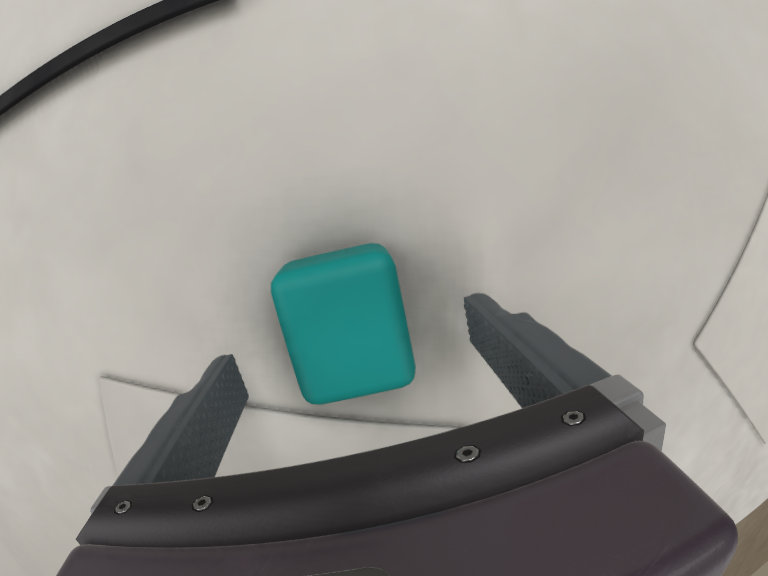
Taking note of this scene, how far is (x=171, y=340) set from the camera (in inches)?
7.91

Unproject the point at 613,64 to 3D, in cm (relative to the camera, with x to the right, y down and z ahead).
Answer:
(13.6, -13.3, 18.4)

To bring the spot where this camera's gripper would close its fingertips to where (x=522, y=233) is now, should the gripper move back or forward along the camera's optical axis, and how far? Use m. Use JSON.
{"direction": "forward", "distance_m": 0.021}

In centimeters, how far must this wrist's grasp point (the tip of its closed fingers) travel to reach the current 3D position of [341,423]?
6.0

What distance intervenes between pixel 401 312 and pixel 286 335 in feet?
0.17

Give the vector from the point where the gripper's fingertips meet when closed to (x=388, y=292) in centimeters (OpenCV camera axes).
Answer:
(1.7, -2.7, -1.9)

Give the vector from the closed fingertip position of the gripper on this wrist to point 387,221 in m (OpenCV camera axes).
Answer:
(0.017, -0.062, 0.014)

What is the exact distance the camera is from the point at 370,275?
0.529 feet

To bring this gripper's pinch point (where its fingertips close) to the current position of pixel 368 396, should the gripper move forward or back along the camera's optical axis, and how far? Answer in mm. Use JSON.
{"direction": "forward", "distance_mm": 36}

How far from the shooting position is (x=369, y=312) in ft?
0.54

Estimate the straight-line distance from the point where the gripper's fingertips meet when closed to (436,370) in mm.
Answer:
59

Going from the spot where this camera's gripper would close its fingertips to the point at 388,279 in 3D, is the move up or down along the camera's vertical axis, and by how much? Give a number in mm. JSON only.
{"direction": "up", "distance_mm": 32}

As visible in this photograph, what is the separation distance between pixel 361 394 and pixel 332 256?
0.06m

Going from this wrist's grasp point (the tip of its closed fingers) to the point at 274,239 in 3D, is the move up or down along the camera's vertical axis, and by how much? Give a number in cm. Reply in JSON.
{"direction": "up", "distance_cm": 5.3}

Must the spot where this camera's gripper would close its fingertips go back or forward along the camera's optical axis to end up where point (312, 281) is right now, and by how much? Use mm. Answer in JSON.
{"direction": "back", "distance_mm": 22}

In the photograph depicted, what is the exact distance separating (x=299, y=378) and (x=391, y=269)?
0.06 m

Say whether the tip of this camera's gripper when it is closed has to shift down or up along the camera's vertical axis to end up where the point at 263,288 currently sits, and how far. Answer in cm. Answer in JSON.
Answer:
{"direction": "up", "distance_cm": 2.8}

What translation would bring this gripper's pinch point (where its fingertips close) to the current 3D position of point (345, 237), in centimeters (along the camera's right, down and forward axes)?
(-0.4, -5.4, 1.4)

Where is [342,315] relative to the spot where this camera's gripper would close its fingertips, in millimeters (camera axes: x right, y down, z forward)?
(-2, -17, -19)

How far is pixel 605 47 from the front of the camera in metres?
0.18
